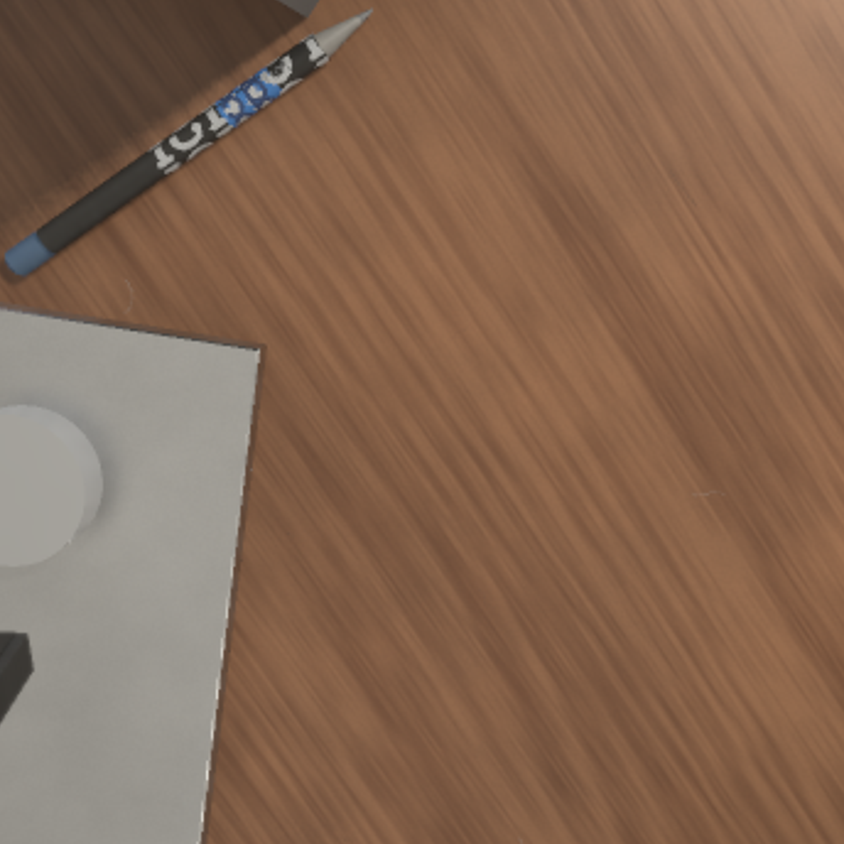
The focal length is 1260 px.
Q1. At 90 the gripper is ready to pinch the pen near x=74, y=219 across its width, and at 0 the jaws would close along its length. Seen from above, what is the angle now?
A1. 34 deg

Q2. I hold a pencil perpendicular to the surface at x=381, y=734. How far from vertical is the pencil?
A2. 0 deg

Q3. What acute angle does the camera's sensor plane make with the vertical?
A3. 77 deg

